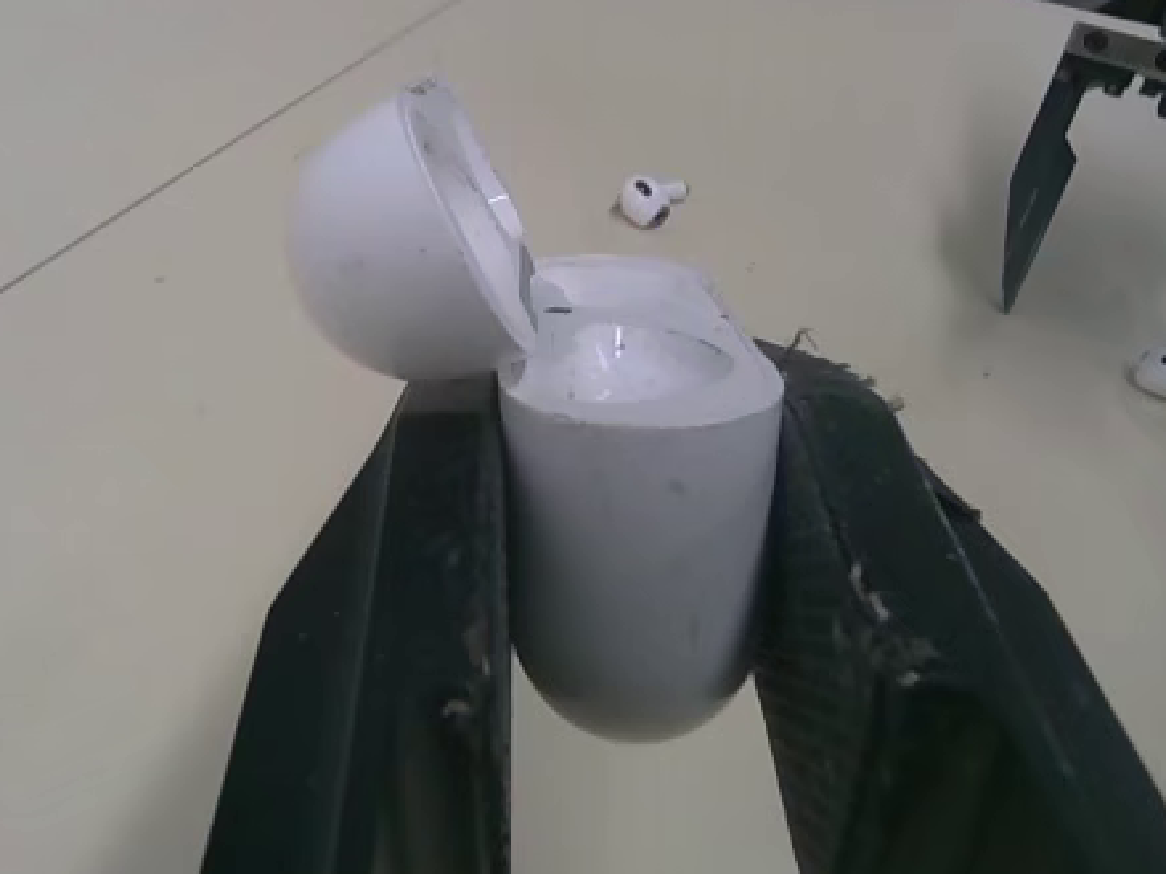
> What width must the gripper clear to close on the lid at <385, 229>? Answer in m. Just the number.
0.018
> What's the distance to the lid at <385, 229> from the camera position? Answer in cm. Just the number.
7.3
